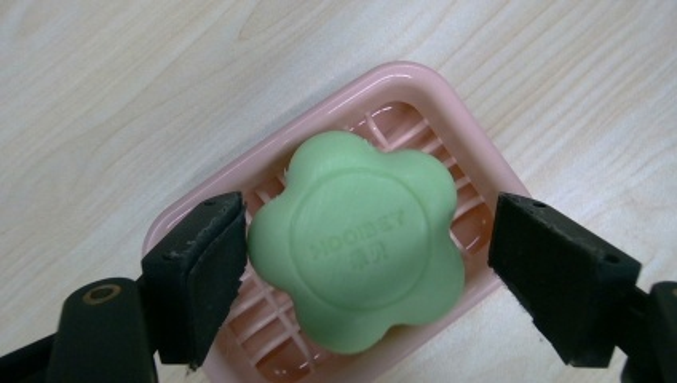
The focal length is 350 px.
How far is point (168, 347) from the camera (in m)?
0.068
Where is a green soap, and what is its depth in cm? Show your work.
Position in the image: (353, 249)
Edges: (296, 152), (431, 319)
Span in the image = sqrt((431 - 296)^2 + (319 - 152)^2) = 215 px
Actual span: about 6.2 cm
Distance = focal length * actual span / span in the image = 350 * 6.2 / 215 = 10.1 cm
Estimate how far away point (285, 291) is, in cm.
9.9
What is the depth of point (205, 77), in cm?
15.1
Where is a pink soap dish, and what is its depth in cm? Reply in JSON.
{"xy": [398, 107], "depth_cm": 14.1}
